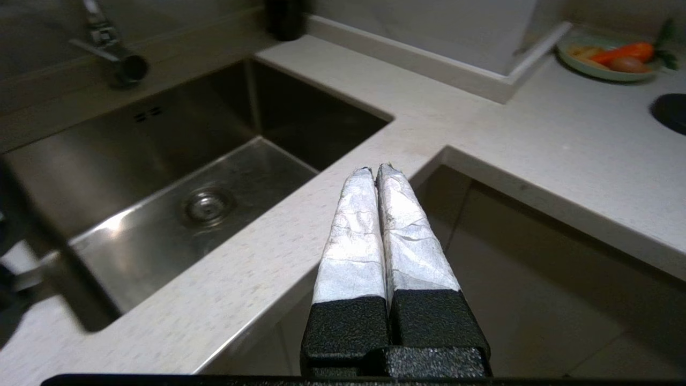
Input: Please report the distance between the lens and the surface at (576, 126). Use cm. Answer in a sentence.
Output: The surface at (576, 126) appears at a camera distance of 56.5 cm.
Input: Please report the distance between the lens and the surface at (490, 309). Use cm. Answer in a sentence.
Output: The surface at (490, 309) appears at a camera distance of 72.9 cm.
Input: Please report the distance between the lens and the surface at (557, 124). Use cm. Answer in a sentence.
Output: The surface at (557, 124) appears at a camera distance of 56.9 cm.
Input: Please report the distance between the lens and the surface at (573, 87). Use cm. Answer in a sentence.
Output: The surface at (573, 87) appears at a camera distance of 65.7 cm.
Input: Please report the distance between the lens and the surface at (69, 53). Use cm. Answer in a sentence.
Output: The surface at (69, 53) appears at a camera distance of 57.8 cm.
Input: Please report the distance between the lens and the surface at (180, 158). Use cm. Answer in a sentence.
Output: The surface at (180, 158) appears at a camera distance of 72.5 cm.
